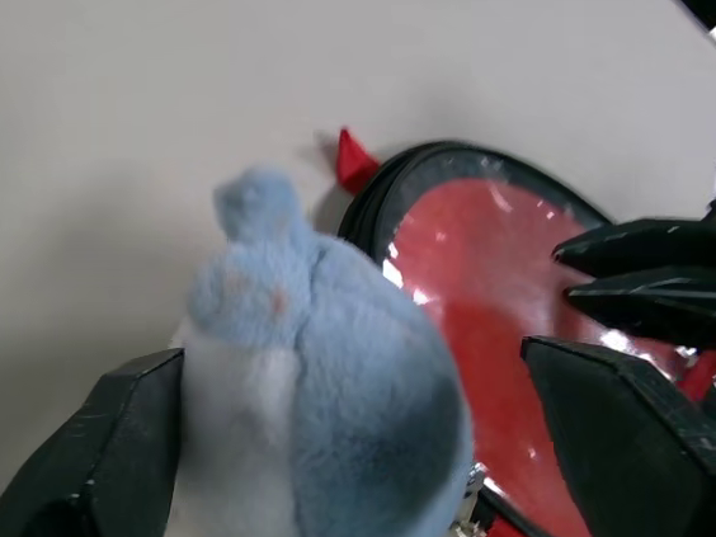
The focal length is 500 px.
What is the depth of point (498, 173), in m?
0.233
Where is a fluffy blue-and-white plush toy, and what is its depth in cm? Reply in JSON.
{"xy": [328, 442], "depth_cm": 8.0}
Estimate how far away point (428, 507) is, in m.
0.087
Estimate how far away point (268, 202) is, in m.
0.088
